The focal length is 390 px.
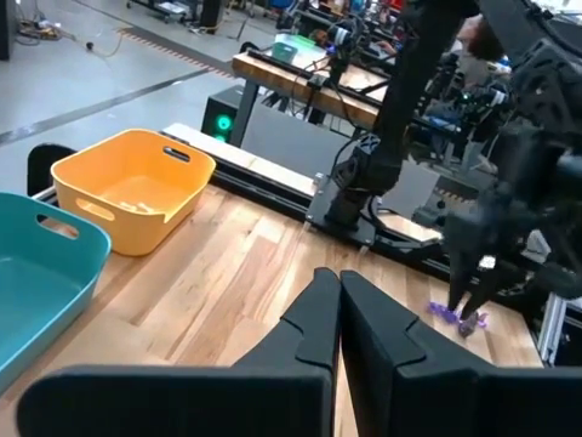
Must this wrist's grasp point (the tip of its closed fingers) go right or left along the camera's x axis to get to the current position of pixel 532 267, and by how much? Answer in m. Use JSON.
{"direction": "right", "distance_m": 0.222}

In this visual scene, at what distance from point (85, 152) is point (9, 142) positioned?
203.1 centimetres

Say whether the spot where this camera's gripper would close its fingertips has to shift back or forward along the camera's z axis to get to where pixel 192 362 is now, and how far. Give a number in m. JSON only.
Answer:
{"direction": "forward", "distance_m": 0.294}

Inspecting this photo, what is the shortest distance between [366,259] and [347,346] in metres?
0.589

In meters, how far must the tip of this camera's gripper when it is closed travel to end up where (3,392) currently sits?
0.349

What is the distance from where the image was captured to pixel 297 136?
5.258 ft

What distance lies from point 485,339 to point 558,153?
0.342 meters

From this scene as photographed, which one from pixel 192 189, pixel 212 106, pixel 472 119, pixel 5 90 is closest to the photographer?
pixel 192 189

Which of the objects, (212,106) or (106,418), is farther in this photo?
(212,106)

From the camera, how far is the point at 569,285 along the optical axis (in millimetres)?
355

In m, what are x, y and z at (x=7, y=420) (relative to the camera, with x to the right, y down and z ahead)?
(-0.221, 0.158, 0.311)

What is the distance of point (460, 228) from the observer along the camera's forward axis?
14.77 inches

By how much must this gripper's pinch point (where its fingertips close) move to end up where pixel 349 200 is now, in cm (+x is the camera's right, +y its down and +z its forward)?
(8.6, -5.0, 55.7)

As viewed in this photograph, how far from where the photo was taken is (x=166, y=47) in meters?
4.408

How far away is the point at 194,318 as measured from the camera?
45.0 centimetres

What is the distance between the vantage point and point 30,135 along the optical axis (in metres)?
2.224

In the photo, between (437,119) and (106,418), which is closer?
(106,418)

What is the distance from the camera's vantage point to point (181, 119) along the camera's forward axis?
9.960 ft

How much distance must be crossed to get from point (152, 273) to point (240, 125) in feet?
4.361

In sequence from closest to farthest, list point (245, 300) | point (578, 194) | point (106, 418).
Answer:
point (106, 418) < point (578, 194) < point (245, 300)

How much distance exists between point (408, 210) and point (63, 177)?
148.5 cm

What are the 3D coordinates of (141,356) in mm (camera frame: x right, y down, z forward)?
(-148, 136, 391)

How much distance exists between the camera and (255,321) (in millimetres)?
476

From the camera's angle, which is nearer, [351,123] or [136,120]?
[351,123]

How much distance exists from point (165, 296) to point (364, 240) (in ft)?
1.136

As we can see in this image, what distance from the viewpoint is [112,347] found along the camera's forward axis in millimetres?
388

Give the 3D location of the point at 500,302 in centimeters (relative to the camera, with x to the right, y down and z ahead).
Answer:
(37.4, 15.1, 68.2)
